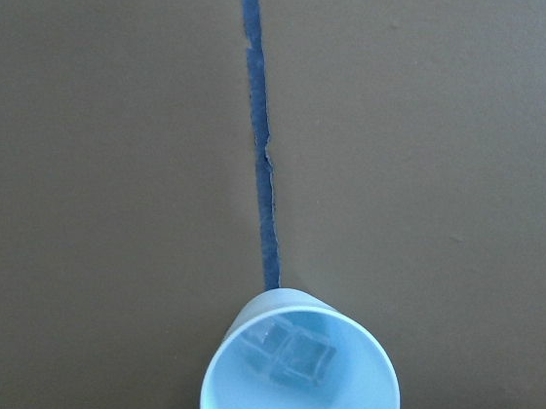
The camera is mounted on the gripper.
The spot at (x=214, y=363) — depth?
172 mm

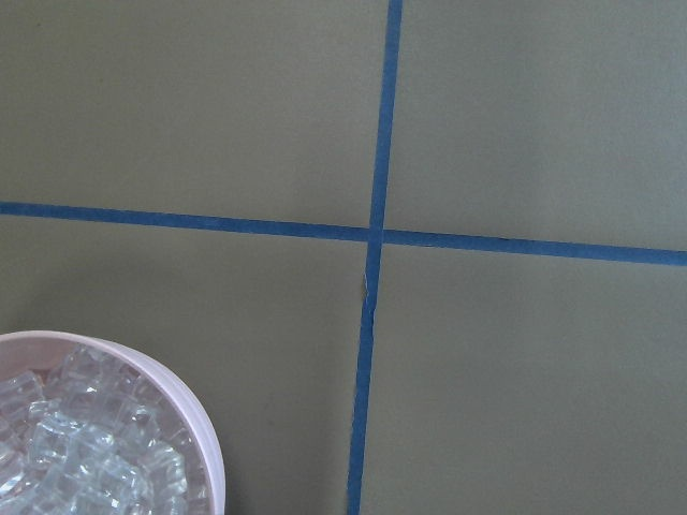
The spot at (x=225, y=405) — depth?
358 mm

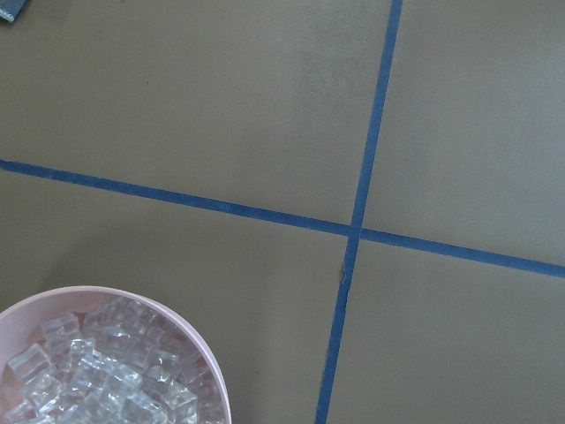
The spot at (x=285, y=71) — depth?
389 mm

